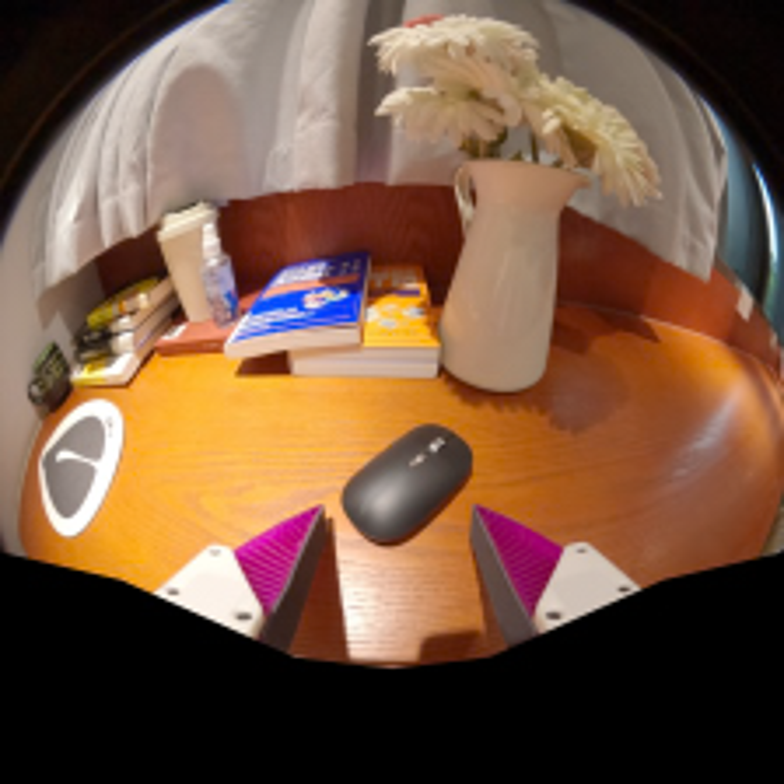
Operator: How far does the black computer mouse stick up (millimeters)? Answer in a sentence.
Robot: It's 30 millimeters tall.
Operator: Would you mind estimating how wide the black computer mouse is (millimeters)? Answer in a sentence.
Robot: I'd put it at 56 millimeters.
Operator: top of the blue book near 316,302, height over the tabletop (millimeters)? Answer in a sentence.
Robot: It reaches 64 millimeters.
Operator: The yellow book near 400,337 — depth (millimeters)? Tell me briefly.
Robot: 300 millimeters.
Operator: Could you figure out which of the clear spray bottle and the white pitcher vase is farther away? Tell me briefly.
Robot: The clear spray bottle.
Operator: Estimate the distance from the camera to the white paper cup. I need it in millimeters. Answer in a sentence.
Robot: The white paper cup sits about 264 millimeters away.
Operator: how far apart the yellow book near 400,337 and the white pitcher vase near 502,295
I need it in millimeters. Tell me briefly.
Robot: Close to 107 millimeters.
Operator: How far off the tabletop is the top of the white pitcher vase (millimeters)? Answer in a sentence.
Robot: It reaches 211 millimeters.
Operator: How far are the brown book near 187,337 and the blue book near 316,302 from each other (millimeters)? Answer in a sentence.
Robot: They're about 194 millimeters apart.
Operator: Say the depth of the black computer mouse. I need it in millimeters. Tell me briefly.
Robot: Depth: 199 millimeters.
